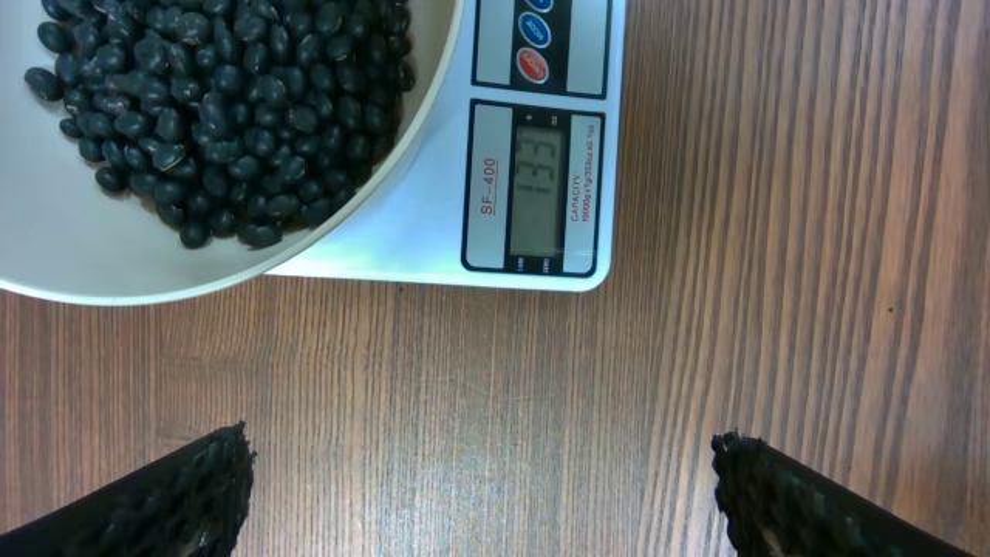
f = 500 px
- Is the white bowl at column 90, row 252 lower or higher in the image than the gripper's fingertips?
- Higher
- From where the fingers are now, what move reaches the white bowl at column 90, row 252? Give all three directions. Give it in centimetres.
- Left: 11.7cm, up: 1.6cm, forward: 6.2cm
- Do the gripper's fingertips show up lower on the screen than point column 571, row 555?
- No
